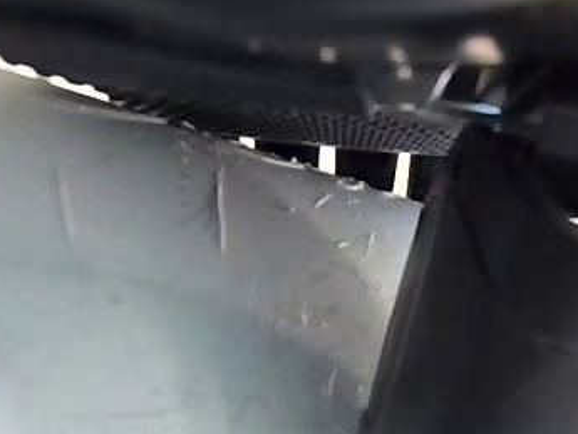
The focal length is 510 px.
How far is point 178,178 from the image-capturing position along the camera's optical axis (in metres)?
0.089

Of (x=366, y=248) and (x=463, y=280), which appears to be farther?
(x=366, y=248)

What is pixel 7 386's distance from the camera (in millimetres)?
79

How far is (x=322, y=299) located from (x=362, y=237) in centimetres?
1.4

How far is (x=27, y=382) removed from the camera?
3.14 inches

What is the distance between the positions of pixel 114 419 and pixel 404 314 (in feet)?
0.160

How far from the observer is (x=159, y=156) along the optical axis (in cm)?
8.9

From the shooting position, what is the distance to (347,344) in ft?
0.300

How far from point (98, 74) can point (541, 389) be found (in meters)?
0.060

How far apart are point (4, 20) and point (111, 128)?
0.029 metres

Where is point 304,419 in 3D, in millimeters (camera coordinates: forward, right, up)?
(88, 2, -36)

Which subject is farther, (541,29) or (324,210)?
(324,210)

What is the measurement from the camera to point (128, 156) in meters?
0.088

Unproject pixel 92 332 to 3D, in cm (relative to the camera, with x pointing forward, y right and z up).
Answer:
(8.2, -2.9, -1.8)

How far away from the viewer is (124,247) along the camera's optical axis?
8.5 centimetres

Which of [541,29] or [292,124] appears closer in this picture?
[541,29]

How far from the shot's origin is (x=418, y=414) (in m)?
0.058

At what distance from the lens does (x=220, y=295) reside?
0.088 metres

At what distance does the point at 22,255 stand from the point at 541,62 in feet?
0.244

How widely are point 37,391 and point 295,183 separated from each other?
52 mm

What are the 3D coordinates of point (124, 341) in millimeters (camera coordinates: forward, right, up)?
(83, -25, -20)
